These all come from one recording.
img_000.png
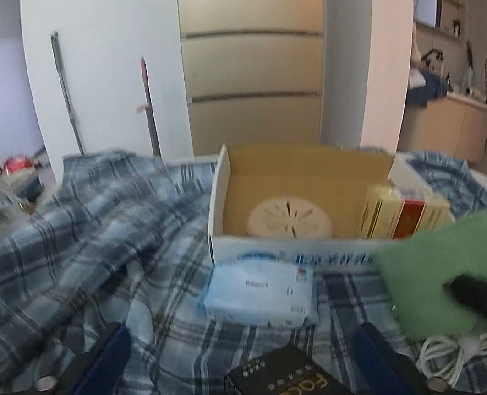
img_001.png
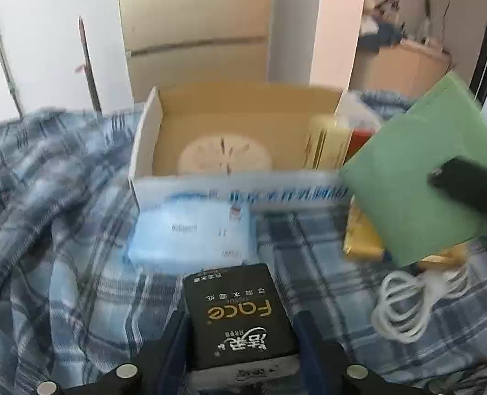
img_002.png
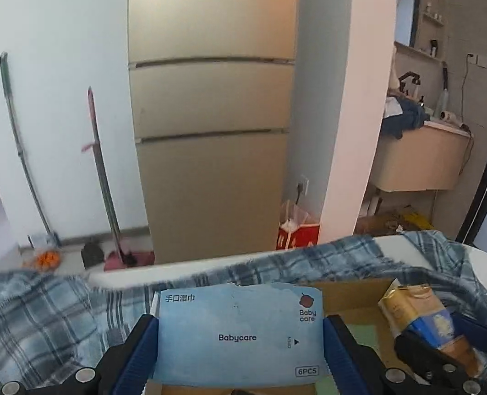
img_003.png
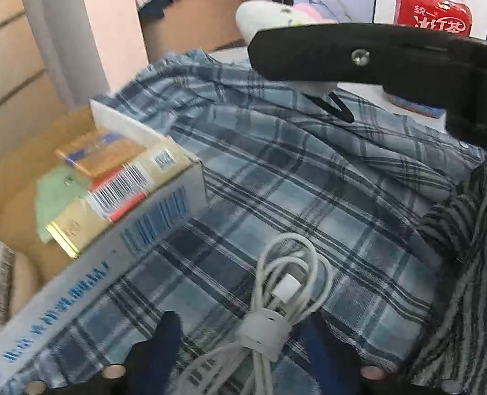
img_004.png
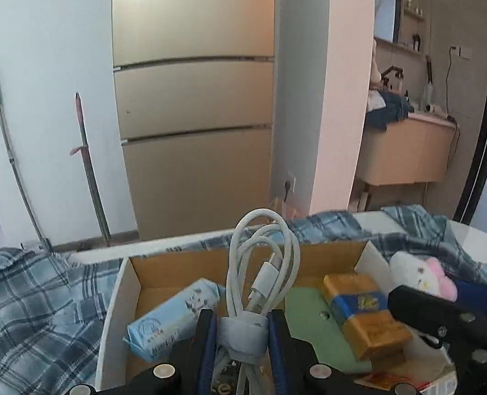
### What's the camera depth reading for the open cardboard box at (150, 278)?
About 24.6 cm.

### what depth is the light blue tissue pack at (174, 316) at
Its depth is about 17.6 cm.

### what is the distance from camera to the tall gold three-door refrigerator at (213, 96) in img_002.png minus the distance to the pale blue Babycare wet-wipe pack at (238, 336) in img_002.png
Something like 74.5 cm.

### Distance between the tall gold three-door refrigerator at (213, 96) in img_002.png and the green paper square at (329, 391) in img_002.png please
Around 83.5 cm.

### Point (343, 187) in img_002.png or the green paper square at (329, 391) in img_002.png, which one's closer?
The green paper square at (329, 391) in img_002.png is closer.

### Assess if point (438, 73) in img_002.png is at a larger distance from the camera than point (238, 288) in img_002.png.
yes

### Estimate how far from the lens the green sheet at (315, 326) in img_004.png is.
The camera is 21.3 cm from the green sheet at (315, 326) in img_004.png.

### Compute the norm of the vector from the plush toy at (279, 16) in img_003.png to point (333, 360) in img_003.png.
It comes to 11.6 cm.

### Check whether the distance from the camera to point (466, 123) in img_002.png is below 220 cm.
yes

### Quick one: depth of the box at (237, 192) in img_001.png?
I'd estimate 19.4 cm.

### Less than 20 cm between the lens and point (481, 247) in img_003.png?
yes

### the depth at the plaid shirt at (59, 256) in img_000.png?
Looks like 22.0 cm.

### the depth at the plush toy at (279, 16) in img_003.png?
8.4 cm.

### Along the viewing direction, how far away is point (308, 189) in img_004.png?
The depth is 130.8 cm.

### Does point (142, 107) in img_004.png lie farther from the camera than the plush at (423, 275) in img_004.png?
yes

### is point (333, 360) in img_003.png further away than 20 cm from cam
no

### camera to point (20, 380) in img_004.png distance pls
Around 12.7 cm.

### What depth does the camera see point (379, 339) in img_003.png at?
Around 12.3 cm.

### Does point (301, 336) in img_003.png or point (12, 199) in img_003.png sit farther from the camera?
Point (12, 199) in img_003.png is further away.

